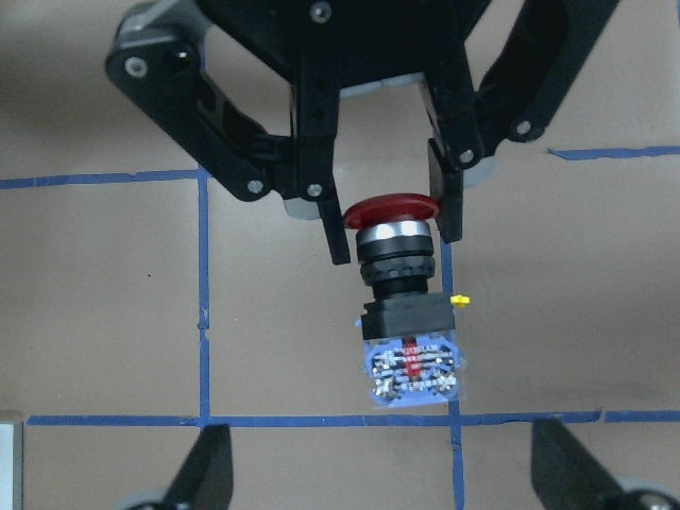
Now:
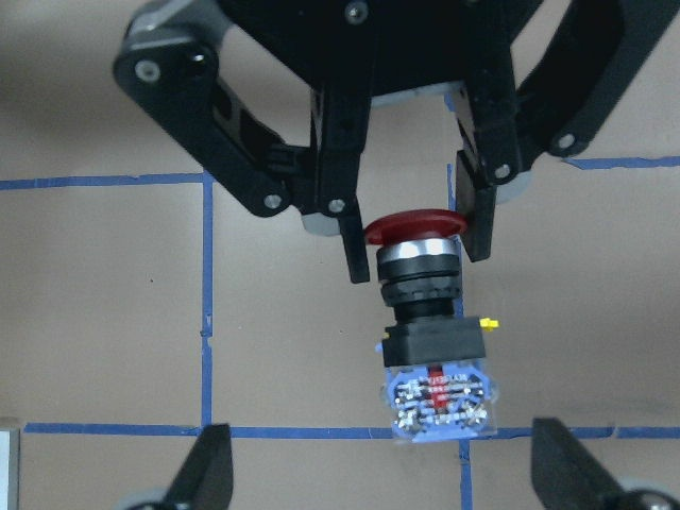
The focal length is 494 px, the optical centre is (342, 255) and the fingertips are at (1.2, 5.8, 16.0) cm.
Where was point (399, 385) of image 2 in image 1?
[376, 356]
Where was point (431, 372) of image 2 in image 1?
[406, 343]
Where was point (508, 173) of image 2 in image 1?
[472, 158]
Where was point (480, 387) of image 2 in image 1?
[450, 356]
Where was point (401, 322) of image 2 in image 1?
[378, 299]
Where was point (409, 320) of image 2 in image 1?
[385, 296]
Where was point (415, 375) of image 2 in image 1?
[391, 347]
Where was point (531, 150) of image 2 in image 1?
[493, 136]
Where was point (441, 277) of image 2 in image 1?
[414, 257]
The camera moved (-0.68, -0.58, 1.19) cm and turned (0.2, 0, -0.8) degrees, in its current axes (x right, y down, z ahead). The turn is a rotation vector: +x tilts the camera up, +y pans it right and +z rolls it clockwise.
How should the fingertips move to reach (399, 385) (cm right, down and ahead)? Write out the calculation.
Match in image 1: (376, 356)
Lens distortion: small
Without the rotation = (376, 356) rotated by (-0.2, 0, 0.8) degrees = (375, 358)
Disparity in y = 358 - 385 = -27 px
Pixels from centre = 358 - 255 = 103 px
Depth = (focal length * move down - pixels from centre * move ahead) / disparity = (494 * (-0.58) - 103 * 1.19) / (-27) = (-286.52 - 122.57) / (-27) = -409.09 / (-27) = 15.2 cm
Right of the camera = (x - centre x) * depth / focal length = (399 - 342) * 15.2 / 494 = 1.8 cm
Down from the camera = (y - centre y) * depth / focal length = (385 - 255) * 15.2 / 494 = 4.0 cm
From the fingertips = (right, down, depth) - fingertips = (1.8, 4.0, 15.2) - (1.2, 5.8, 16.0) = (0.6, -1.8, -0.8) cm
Would closing now pinch that exact spot? no
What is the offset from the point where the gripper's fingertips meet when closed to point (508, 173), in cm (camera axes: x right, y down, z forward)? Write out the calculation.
Match in image 1: (472, 158)
Lens distortion: small
Without the rotation = (472, 158) rotated by (-0.2, 0, 0.8) degrees = (473, 162)
Disparity in x = 473 - 508 = -35 px
Pixels from centre = 473 - 342 = 131 px
Depth = (focal length * move right - pixels from centre * move ahead) / disparity = (494 * (-0.68) - 131 * 1.19) / (-35) = (-335.92 - 155.89) / (-35) = -491.81 / (-35) = 14.1 cm
Right of the camera = (x - centre x) * depth / focal length = (508 - 342) * 14.1 / 494 = 4.7 cm
Down from the camera = (y - centre y) * depth / focal length = (173 - 255) * 14.1 / 494 = -2.3 cm
From the fingertips = (right, down, depth) - fingertips = (4.7, -2.3, 14.1) - (1.2, 5.8, 16.0) = (3.5, -8.1, -1.9) cm
Would closing now pinch that exact spot? no
